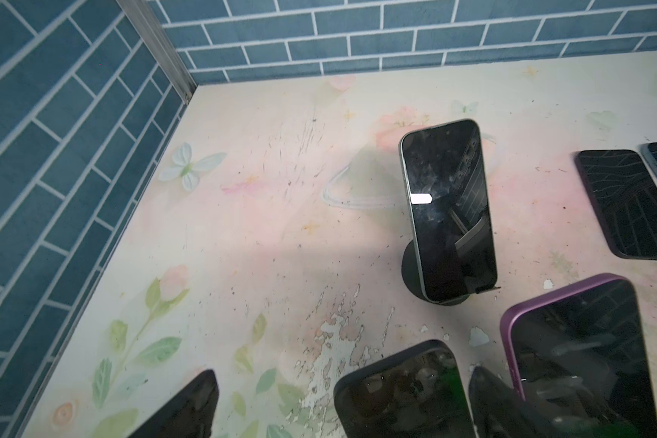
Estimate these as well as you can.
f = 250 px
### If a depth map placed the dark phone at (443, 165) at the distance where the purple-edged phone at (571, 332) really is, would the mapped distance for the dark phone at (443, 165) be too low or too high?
Too low.

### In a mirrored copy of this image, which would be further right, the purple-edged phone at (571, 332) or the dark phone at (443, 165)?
The dark phone.

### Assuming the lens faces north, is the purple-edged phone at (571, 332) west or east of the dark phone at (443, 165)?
East.

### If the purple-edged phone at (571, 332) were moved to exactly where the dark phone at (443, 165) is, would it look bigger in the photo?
No.

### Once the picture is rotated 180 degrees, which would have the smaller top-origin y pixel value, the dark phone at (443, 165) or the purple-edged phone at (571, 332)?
The purple-edged phone.

